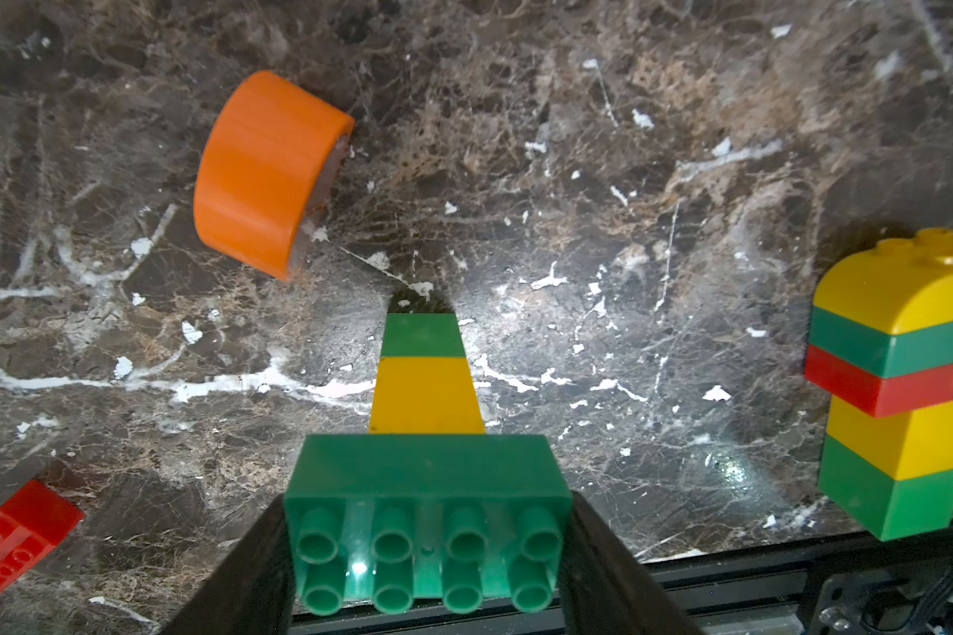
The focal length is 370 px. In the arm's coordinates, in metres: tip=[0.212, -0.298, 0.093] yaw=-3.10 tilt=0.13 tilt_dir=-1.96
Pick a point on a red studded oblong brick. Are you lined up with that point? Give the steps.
Red studded oblong brick: pixel (35, 518)
Going straight down, the gripper lands at: (424, 514)
Error right in the picture ≈ -0.193 m
Error up in the picture ≈ -0.078 m
Picture right, in the arm's axes = (cos(yaw), sin(yaw)) = (cos(-3.10), sin(-3.10)) = (-0.999, -0.042)
Picture up, in the arm's axes = (-sin(yaw), cos(yaw)) = (0.042, -0.999)
Move = error right × picture right + error up × picture up = -0.193 × (-0.999, -0.042) + (-0.078) × (0.042, -0.999) = (0.190, 0.086) m
Target = tip + move = (0.212, -0.298) + (0.190, 0.086) = (0.402, -0.212) m
Distance to move = √(0.190² + 0.086²) = 0.209 m
Lined up (within 0.02 m)? 0.209 ≥ 0.02, so no
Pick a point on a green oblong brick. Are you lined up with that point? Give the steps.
Green oblong brick: pixel (426, 336)
Going straight down, the gripper lands at: (424, 514)
Error right in the picture ≈ 0.005 m
Error up in the picture ≈ 0.018 m
Picture right, in the arm's axes = (cos(yaw), sin(yaw)) = (cos(-3.10), sin(-3.10)) = (-0.999, -0.042)
Picture up, in the arm's axes = (-sin(yaw), cos(yaw)) = (0.042, -0.999)
Move = error right × picture right + error up × picture up = 0.005 × (-0.999, -0.042) + 0.018 × (0.042, -0.999) = (-0.004, -0.018) m
Target = tip + move = (0.212, -0.298) + (-0.004, -0.018) = (0.208, -0.316) m
Distance to move = √((-0.004)² + (-0.018)²) = 0.018 m
Lined up (within 0.02 m)? 0.018 < 0.02, so yes
